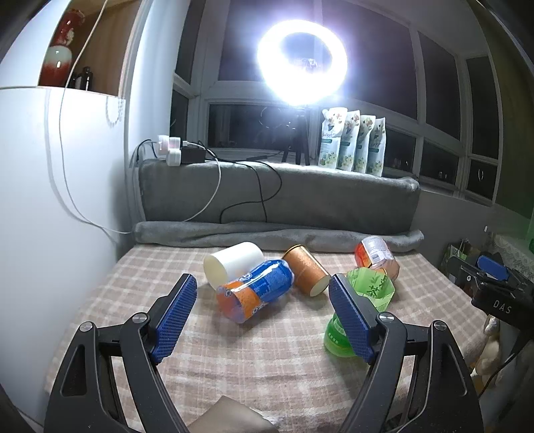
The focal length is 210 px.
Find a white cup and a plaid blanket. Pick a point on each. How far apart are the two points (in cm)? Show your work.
White cup: at (227, 265), depth ≈ 31.2 cm
Plaid blanket: at (271, 363), depth ≈ 21.5 cm
Difference in the image plane ≈ 12.9 cm
Depth difference = 31.2 − 21.5 = 9.7 cm
Straight-line distance = √(difference in the image plane² + depth difference²) = √(12.9² + 9.7²) = 16.1 cm
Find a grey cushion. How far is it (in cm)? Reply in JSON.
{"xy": [314, 197], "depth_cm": 50.2}
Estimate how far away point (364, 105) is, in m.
1.071
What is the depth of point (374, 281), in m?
0.222
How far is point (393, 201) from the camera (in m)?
0.513
